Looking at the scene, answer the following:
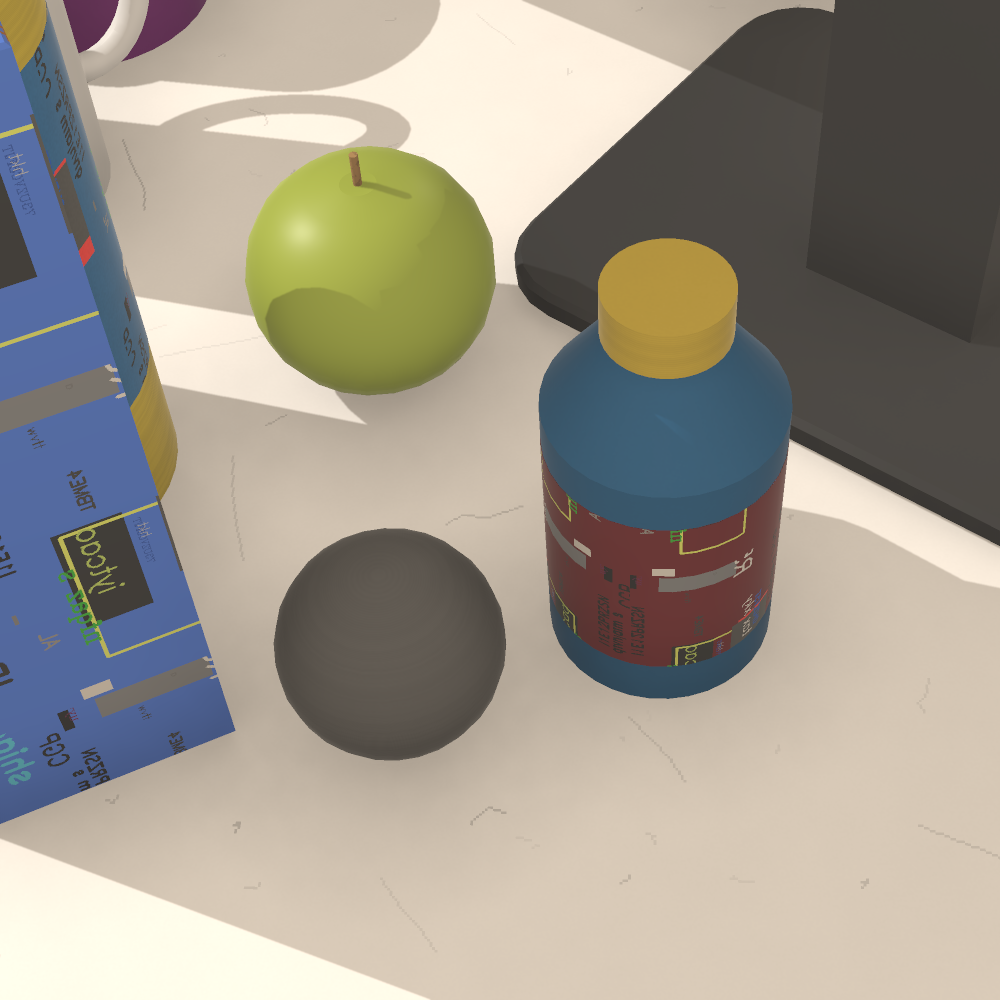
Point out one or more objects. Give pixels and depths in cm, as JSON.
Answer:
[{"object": "bottle", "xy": [663, 477], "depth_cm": 38.8}]

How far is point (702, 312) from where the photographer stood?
37.3cm

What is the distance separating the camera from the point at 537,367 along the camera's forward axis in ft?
1.731

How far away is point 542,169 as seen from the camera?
584 millimetres

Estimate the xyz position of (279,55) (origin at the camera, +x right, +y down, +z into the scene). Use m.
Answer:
(-0.079, -0.158, 0.630)

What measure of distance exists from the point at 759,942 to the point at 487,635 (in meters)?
0.095

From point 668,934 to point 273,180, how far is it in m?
0.295

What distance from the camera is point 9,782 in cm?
42.9

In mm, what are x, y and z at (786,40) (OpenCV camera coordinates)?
(98, -157, 603)

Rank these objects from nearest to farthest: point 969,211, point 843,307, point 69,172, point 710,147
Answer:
point 69,172, point 969,211, point 843,307, point 710,147

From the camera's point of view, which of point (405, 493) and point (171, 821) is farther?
point (405, 493)

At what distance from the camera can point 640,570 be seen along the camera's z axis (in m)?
0.411

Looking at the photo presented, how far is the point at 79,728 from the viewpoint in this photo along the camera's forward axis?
42.5cm

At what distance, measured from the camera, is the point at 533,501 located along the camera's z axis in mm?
496

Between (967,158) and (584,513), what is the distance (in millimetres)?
152

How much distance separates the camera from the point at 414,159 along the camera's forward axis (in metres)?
0.497

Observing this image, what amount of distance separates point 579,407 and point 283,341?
12.9cm
